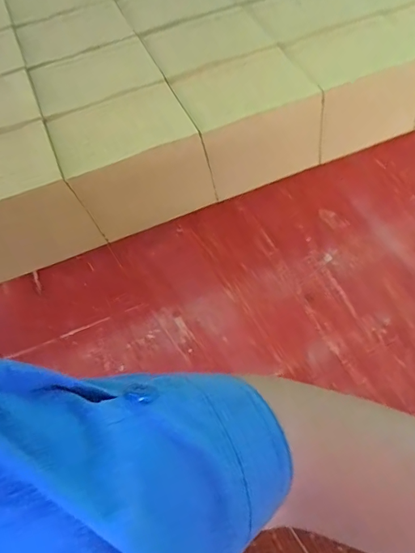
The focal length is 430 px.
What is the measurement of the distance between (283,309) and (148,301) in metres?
0.159

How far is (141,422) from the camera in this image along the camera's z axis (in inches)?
7.17

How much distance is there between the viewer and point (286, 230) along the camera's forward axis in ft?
1.837

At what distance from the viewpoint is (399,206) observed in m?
0.567

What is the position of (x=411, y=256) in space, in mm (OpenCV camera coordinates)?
(249, -24, 524)

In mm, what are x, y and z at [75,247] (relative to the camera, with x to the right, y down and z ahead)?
(-170, -37, 548)

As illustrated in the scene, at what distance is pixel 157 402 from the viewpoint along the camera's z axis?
7.56 inches

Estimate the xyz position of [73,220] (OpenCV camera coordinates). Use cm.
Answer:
(-15.8, -6.6, 50.6)

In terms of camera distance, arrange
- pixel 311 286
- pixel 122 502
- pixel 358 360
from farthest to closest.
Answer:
pixel 311 286 → pixel 358 360 → pixel 122 502

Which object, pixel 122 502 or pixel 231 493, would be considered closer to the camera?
pixel 122 502

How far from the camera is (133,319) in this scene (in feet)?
1.655

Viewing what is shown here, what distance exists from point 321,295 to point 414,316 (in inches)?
4.07

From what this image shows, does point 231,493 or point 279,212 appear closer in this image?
point 231,493

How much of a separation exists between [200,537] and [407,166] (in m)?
0.578

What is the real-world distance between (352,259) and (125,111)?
345 millimetres

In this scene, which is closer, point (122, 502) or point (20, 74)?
point (122, 502)

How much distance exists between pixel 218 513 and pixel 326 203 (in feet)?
1.537

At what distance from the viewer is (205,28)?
0.645m

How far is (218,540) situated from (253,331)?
314 millimetres

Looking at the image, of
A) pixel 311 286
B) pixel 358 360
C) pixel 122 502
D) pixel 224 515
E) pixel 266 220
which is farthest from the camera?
pixel 266 220

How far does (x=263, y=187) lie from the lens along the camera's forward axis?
60.2 cm

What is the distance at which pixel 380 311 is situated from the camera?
48.4 cm

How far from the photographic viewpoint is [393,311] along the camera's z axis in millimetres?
484
